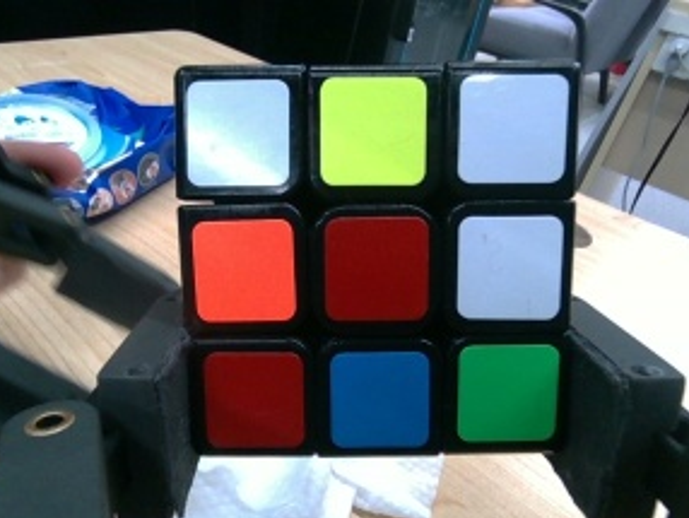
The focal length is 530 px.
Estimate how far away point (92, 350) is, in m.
0.232
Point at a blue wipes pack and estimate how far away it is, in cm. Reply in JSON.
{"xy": [73, 114], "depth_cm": 34.1}
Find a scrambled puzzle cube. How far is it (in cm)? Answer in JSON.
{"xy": [377, 177], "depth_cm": 7.7}
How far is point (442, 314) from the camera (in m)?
0.082
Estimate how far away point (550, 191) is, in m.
0.078
